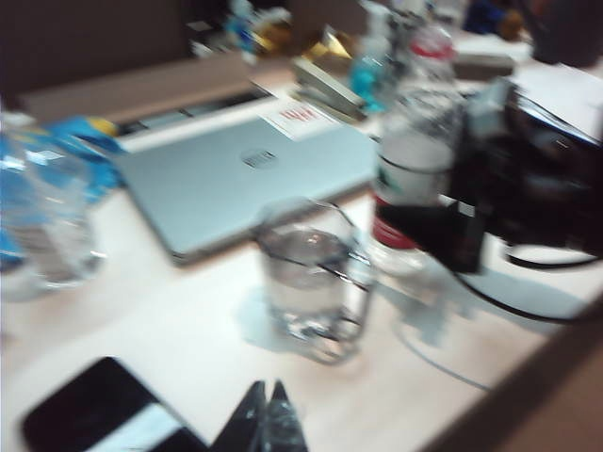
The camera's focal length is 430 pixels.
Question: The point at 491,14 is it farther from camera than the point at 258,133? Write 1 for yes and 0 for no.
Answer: 1

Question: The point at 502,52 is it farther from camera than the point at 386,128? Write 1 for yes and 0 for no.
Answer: 1

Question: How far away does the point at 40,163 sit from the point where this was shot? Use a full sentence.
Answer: The camera sees the point at 40,163 at a depth of 38.1 cm.

